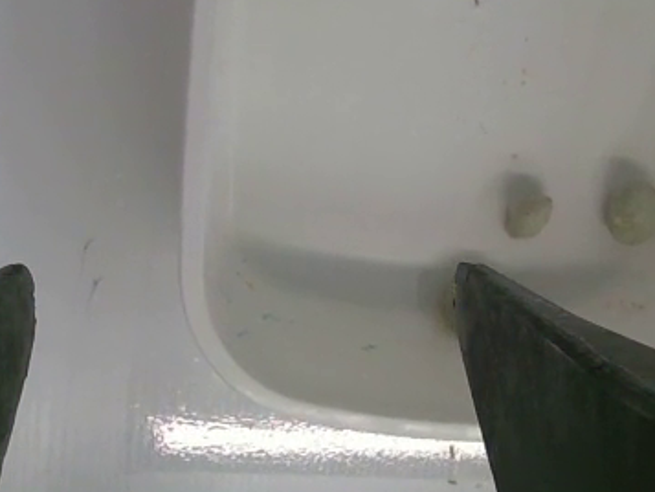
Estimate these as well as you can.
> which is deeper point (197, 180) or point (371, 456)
For point (197, 180) versus point (371, 456), the deeper object is point (371, 456).
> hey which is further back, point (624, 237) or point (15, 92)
For point (624, 237) versus point (15, 92), the deeper object is point (624, 237).
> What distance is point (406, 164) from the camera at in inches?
The camera is separated from point (406, 164) by 13.8 inches.
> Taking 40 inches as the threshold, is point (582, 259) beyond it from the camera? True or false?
False
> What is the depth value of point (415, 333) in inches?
The distance from the camera to point (415, 333) is 14.3 inches.
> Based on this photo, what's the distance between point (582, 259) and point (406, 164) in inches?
The real-world distance between point (582, 259) and point (406, 164) is approximately 4.4 inches.
